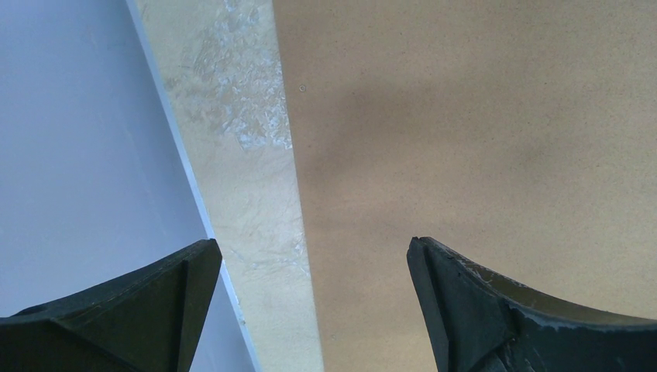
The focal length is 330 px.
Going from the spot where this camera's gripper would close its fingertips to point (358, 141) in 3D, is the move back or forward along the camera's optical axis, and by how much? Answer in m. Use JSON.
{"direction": "forward", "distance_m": 0.075}

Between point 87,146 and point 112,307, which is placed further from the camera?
point 87,146

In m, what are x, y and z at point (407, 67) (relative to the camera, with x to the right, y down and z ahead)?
(0.045, -0.074, 0.202)

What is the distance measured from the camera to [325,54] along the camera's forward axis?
0.21 meters

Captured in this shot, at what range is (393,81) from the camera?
20.7 centimetres

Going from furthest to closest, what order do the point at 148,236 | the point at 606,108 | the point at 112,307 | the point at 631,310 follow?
the point at 148,236
the point at 631,310
the point at 606,108
the point at 112,307

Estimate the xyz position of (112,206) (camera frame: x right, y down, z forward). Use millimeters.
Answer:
(-169, 13, 252)

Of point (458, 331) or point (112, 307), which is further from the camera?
point (458, 331)

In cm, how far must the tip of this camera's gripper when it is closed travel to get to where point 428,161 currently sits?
10.5

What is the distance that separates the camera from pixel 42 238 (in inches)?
8.19

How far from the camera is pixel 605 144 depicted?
186 mm

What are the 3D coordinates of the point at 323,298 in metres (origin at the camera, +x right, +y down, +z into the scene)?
(-0.008, 0.088, 0.269)

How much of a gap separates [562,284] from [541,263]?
0.066 feet

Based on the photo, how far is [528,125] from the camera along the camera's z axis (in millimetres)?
194

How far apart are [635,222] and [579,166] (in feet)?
0.15

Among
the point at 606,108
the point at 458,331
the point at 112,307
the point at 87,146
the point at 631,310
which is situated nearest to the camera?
the point at 112,307

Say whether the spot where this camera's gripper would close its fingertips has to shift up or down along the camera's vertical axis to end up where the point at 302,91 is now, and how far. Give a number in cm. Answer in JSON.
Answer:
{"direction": "up", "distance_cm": 9.0}

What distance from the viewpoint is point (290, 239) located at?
0.855ft

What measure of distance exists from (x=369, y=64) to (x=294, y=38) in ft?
0.17

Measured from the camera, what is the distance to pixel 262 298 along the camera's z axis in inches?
11.25

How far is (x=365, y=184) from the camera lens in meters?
0.23

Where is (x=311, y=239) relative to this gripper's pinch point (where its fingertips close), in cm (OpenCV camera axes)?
(-0.9, 1.4, 10.7)

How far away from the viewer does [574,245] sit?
20.6 centimetres

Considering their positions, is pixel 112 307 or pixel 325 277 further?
pixel 325 277

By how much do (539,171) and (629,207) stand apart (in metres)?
0.05

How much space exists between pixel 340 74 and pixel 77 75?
7.45 inches

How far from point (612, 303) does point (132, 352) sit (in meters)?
0.26
